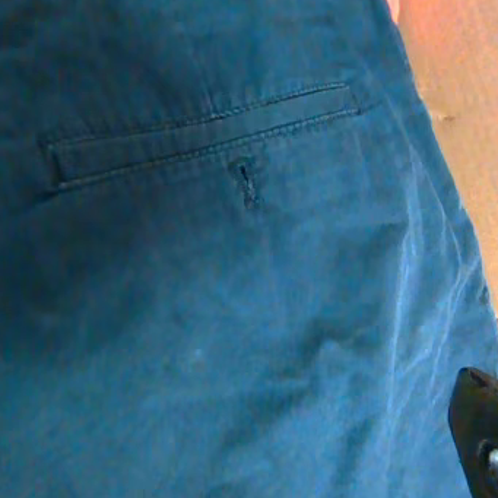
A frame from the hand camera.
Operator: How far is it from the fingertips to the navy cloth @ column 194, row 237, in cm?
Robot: 8.0 cm
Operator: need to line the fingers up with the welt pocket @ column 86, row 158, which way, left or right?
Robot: left
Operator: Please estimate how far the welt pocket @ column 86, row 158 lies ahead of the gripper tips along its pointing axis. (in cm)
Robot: 7.2 cm
